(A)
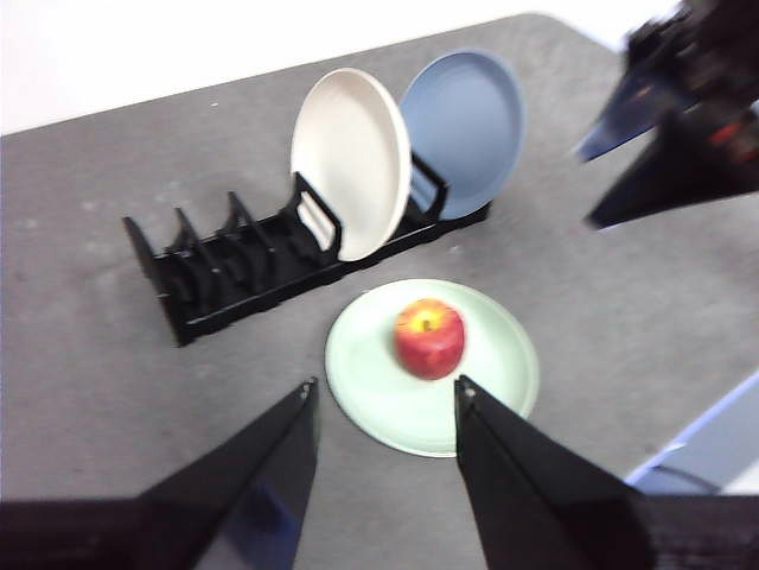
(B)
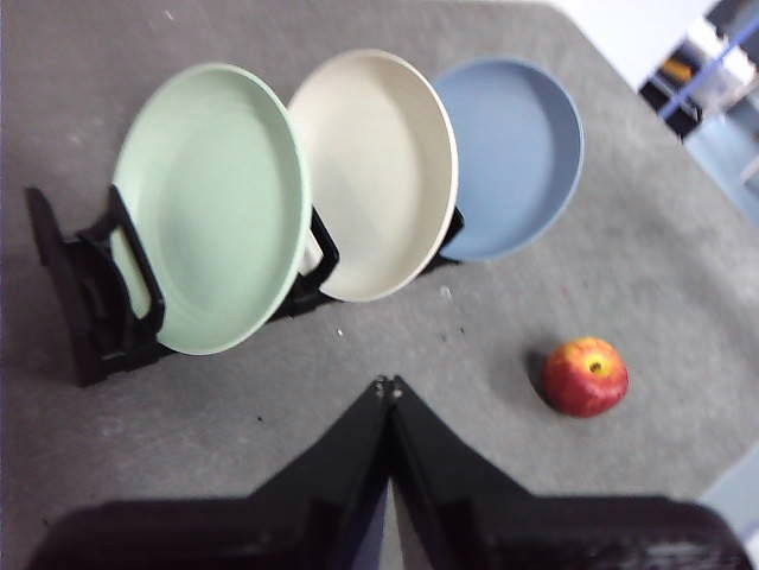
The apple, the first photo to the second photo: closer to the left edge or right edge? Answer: right edge
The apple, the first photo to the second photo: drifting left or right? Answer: right
